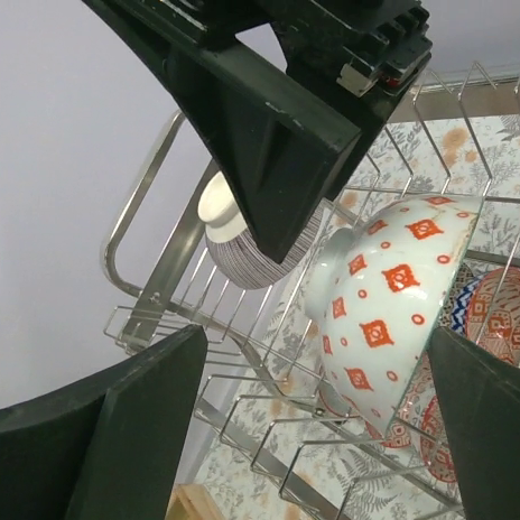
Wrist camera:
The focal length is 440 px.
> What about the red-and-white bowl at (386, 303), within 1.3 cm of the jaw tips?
no
